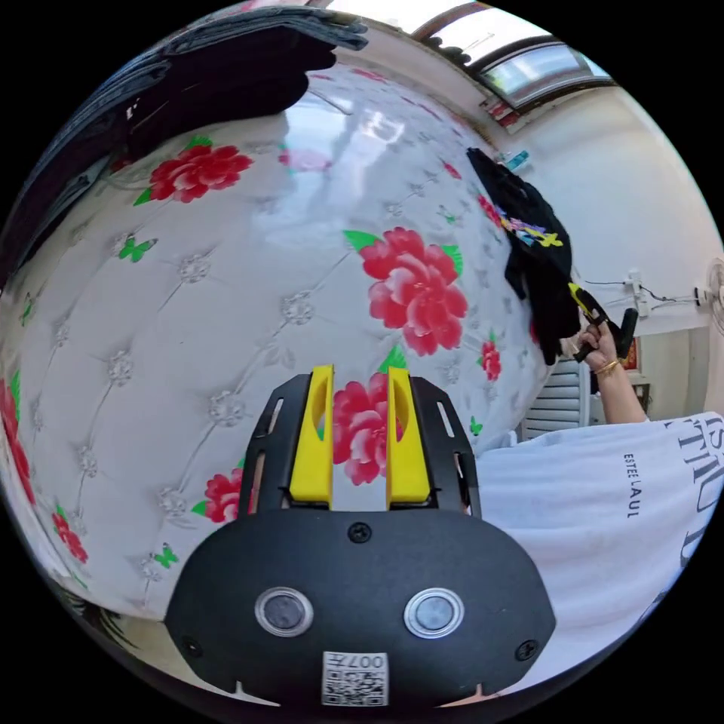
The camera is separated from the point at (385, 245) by 32.3 centimetres.
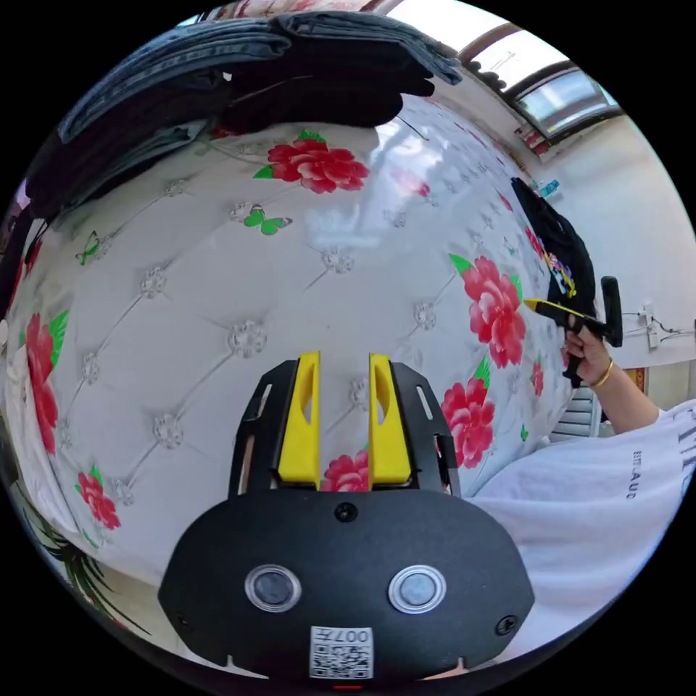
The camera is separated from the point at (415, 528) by 4.2 centimetres.
